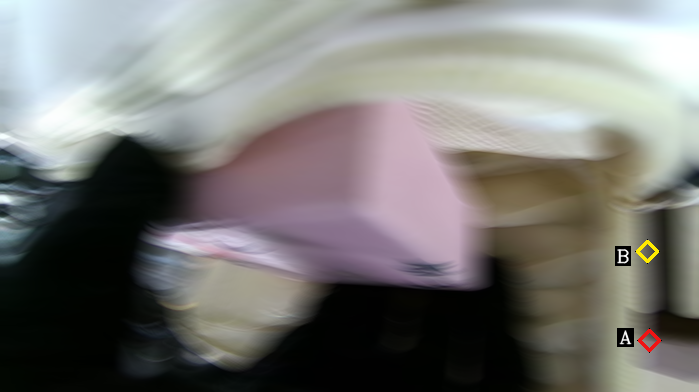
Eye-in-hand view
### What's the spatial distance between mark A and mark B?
I get 4.8 centimeters.

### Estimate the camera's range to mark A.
Its depth is about 15.5 centimeters.

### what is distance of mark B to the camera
That's 16.5 centimeters.

